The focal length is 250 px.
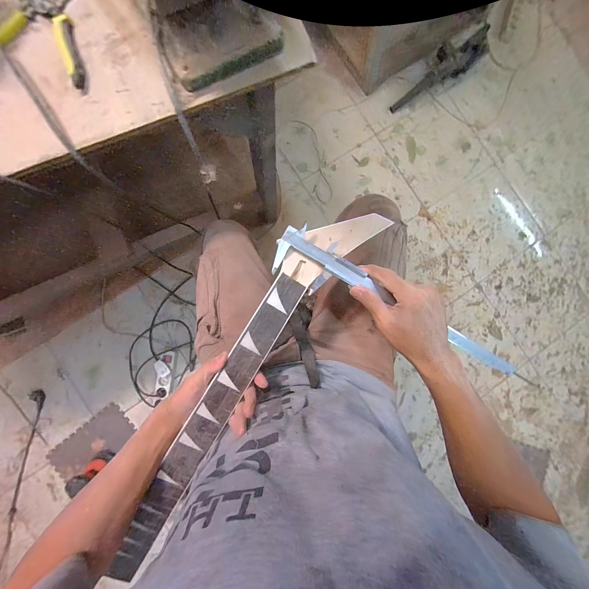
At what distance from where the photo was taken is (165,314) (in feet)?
3.311

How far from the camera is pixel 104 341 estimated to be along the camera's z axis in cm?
97.5

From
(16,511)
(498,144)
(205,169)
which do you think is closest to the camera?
(205,169)

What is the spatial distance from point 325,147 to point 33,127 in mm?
986

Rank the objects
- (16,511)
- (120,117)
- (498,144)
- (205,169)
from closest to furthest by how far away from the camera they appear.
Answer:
(120,117) → (205,169) → (16,511) → (498,144)

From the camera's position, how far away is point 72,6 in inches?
13.57

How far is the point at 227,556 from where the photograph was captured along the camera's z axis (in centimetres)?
16.9

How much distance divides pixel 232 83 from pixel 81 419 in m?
1.212

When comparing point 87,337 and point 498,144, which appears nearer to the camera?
point 87,337

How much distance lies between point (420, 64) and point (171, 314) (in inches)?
57.97

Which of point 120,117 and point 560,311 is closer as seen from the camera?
point 120,117

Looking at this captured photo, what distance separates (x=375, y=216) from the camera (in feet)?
1.235

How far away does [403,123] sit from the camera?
1114mm

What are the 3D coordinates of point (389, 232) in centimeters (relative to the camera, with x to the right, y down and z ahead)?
(17.5, -11.4, 46.4)

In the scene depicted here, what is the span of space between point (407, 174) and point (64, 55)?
1122mm

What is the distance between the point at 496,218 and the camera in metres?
1.115

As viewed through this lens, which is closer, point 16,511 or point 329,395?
point 329,395

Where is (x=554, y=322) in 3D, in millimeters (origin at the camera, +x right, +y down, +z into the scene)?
(1092, 118, 1060)

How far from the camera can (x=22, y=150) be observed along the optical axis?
33.0cm

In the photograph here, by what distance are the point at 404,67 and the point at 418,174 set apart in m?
0.450

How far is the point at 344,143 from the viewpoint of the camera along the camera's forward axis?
43.09 inches

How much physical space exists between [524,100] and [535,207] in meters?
0.504

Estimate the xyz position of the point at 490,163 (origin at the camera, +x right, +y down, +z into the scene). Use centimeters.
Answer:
(87.0, -58.1, 112.1)
